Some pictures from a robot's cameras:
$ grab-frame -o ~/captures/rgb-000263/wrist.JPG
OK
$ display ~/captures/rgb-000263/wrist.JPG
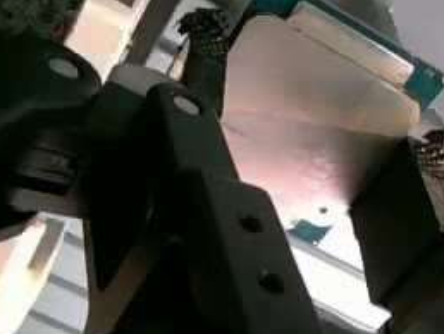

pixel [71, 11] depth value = 36.7 cm
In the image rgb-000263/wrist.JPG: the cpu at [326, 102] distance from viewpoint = 14.1 cm
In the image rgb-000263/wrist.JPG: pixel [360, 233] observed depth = 15.0 cm
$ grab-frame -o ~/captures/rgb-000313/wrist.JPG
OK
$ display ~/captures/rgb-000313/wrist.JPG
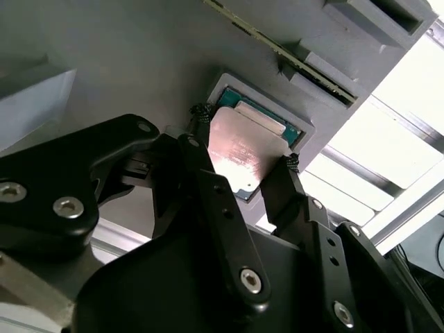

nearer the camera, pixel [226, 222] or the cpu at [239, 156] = pixel [226, 222]
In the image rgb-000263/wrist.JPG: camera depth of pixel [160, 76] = 12.6 cm
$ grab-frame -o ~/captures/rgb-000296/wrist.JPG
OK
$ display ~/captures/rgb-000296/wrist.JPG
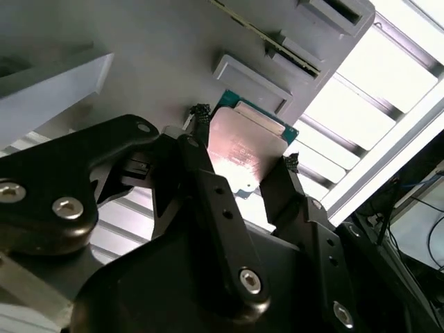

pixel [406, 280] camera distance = 99.7 cm
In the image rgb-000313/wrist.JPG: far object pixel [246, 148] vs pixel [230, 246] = pixel [246, 148]
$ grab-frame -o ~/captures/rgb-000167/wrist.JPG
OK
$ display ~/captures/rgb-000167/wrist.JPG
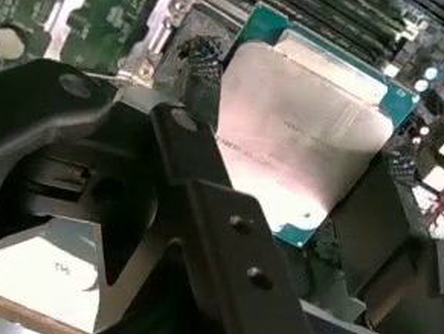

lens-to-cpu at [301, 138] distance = 14.5 cm
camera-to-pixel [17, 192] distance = 10.1 cm
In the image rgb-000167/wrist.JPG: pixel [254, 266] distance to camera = 8.1 cm
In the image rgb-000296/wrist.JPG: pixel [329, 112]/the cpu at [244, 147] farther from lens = pixel [329, 112]
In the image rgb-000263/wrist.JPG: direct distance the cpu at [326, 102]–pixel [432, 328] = 5.3 cm
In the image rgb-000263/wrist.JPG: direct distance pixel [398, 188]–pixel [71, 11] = 26.8 cm
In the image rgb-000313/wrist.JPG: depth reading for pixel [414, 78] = 14.8 cm
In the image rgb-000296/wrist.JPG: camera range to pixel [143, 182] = 10.6 cm
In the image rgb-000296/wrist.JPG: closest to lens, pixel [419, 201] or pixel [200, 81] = pixel [200, 81]
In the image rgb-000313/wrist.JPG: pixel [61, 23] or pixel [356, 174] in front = pixel [61, 23]
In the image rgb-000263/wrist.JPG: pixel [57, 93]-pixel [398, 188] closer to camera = pixel [57, 93]
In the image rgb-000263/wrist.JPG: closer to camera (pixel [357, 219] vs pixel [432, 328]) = pixel [432, 328]
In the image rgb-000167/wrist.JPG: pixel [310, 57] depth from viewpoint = 13.7 cm
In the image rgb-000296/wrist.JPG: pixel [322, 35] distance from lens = 18.3 cm
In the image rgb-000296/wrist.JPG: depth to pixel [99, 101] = 21.1 cm
